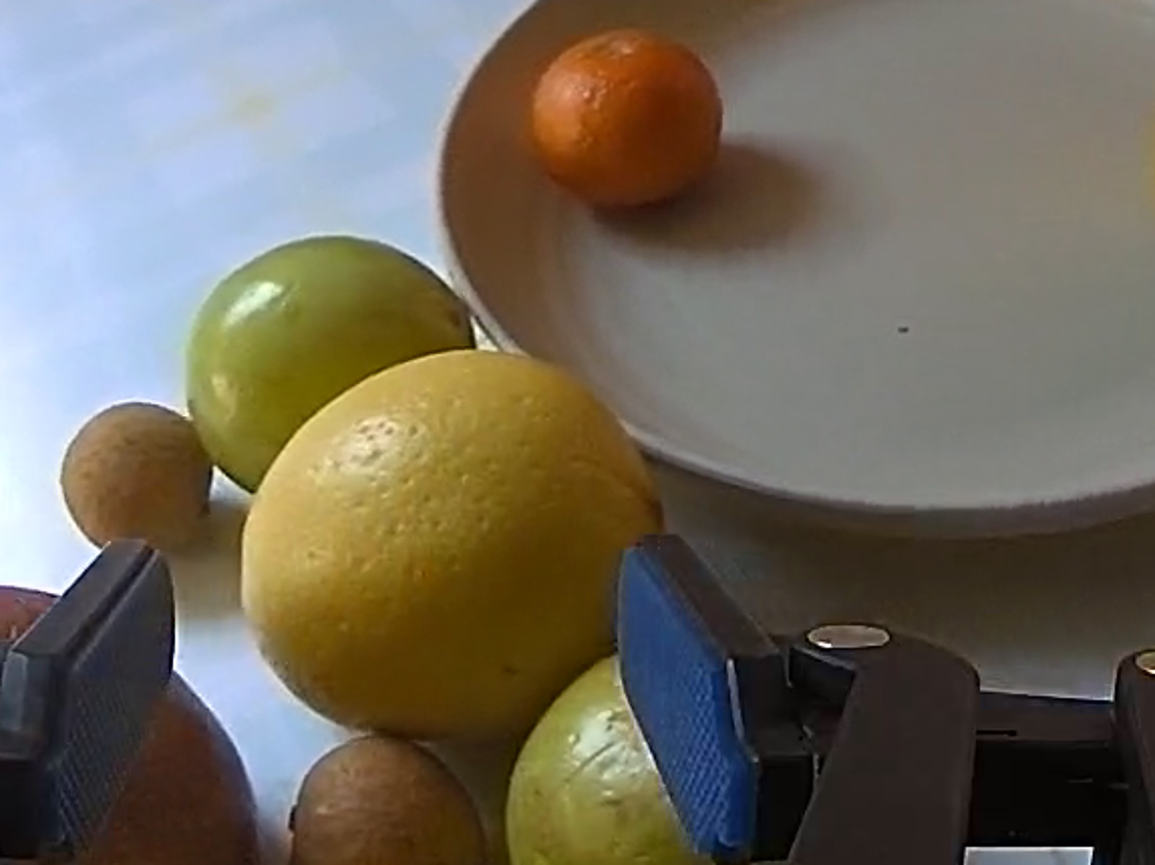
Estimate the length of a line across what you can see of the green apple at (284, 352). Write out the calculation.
True span ≈ 4.6 cm
Opposite edges: (191, 414), (419, 263)
Apparent span = √((419 − 191)² + (414 − 263)²) = 273 px
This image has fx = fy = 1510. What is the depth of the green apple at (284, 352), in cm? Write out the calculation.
Depth = focal length × true span / apparent span = 1510 × 4.6 / 273 = 25.4 cm
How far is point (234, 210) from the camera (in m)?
0.340
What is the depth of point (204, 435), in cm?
25.1
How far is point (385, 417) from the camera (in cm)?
20.1
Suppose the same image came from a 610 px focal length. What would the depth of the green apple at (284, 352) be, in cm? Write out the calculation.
Depth = focal length × true span / apparent span = 610 × 4.6 / 273 = 10.3 cm
